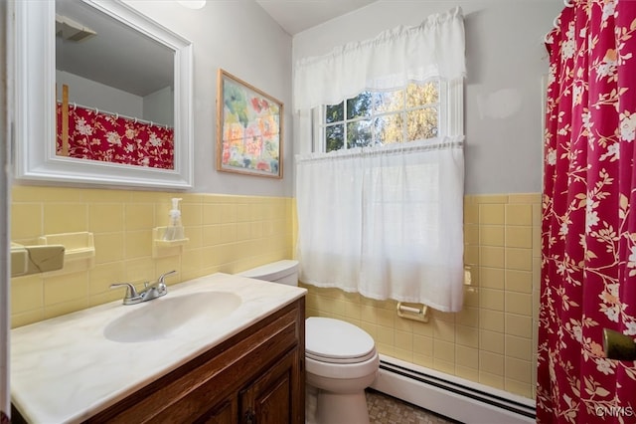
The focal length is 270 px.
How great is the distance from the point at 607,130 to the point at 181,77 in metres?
1.52

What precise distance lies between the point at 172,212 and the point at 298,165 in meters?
0.90

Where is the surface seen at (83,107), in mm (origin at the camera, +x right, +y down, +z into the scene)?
(-807, -358, 925)

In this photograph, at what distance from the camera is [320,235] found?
175 centimetres

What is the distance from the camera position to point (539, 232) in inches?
49.3

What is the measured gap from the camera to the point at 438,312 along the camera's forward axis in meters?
1.48

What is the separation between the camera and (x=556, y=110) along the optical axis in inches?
44.0

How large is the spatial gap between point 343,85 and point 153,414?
5.57 ft

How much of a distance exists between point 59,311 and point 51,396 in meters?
0.49

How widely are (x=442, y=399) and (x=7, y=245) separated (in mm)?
1788

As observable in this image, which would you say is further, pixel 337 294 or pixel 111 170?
pixel 337 294

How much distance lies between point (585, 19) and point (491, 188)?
695 millimetres

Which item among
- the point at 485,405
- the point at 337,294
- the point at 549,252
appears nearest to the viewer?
the point at 549,252

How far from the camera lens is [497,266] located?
1.35 m

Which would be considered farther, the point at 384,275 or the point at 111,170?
the point at 384,275

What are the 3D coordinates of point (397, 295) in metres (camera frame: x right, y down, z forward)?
(0.45, 0.47, 1.51)

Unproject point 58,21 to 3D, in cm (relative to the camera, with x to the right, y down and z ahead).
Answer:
(-84, -61, 87)

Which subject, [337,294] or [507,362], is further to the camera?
[337,294]

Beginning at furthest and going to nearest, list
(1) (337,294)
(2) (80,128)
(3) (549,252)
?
(1) (337,294)
(3) (549,252)
(2) (80,128)

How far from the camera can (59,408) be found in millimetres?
476

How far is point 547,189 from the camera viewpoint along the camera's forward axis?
1.16 m

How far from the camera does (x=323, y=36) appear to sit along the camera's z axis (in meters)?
1.81

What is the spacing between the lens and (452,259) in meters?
1.35
